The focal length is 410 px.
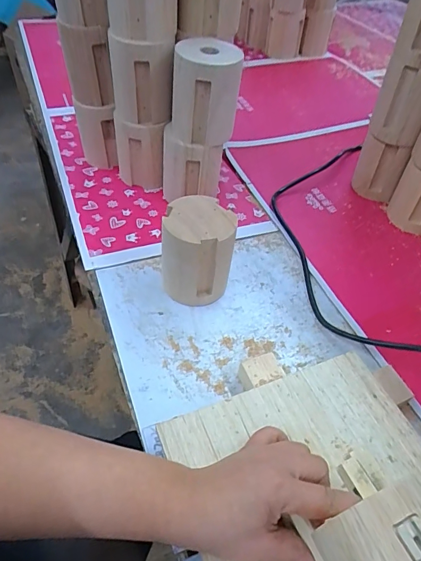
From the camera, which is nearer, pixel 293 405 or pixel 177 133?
pixel 293 405

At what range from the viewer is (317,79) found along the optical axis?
0.95m

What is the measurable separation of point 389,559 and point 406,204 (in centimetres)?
48.3

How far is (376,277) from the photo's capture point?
0.54 metres

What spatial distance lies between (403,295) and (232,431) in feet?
0.99

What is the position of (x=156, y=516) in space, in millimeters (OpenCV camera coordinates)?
(-35, 150, 262)

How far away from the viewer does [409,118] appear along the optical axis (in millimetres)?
542

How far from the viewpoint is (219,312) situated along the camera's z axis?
0.48 meters

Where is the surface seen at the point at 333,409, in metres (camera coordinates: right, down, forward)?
(0.112, 0.117, 0.374)

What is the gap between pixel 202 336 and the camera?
1.478 feet

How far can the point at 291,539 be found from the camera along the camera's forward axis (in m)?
0.28

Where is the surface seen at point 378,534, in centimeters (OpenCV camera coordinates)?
(9.6, 14.5, 23.5)

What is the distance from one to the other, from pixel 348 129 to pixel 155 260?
20.02 inches

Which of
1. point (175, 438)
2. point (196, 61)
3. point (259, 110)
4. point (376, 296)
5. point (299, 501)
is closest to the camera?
point (299, 501)

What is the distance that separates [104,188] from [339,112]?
1.837 feet

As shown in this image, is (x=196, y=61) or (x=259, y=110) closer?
(x=196, y=61)

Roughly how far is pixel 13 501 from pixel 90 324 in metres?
1.05

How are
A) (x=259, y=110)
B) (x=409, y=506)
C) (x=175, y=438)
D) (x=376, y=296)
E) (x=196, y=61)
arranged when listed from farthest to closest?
1. (x=259, y=110)
2. (x=376, y=296)
3. (x=196, y=61)
4. (x=175, y=438)
5. (x=409, y=506)

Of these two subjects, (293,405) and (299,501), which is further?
(293,405)

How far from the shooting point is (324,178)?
2.190ft

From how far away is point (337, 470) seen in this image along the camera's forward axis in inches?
13.02

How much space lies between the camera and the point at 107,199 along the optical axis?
1.963 ft

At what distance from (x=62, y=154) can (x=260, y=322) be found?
1.470ft
